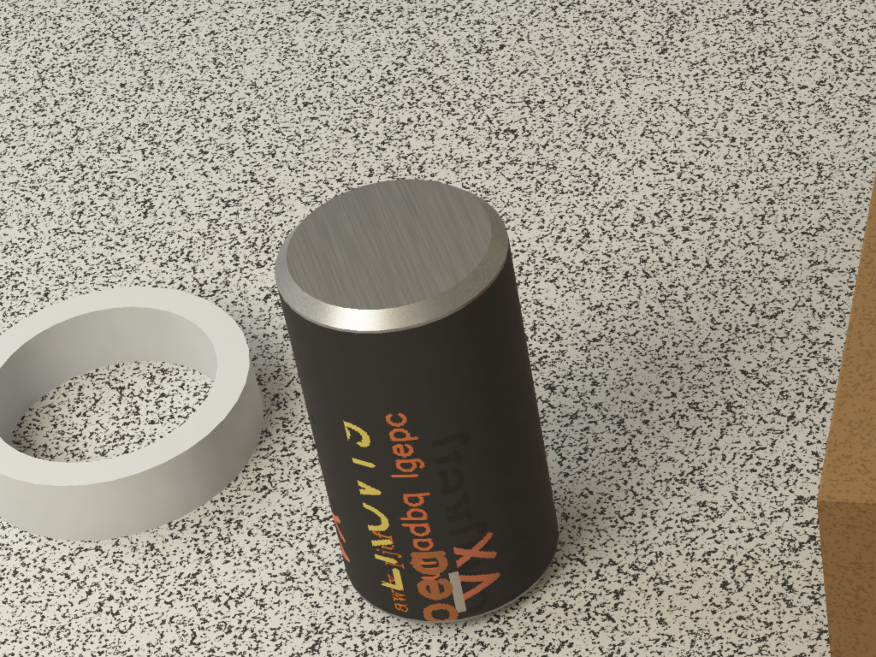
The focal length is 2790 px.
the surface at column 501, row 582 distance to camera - 82.0 centimeters
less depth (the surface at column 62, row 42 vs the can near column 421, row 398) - the can near column 421, row 398
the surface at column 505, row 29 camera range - 106.8 centimeters
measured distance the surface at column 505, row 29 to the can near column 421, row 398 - 32.9 centimeters
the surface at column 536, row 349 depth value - 92.0 centimeters
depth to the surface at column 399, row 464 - 78.4 centimeters
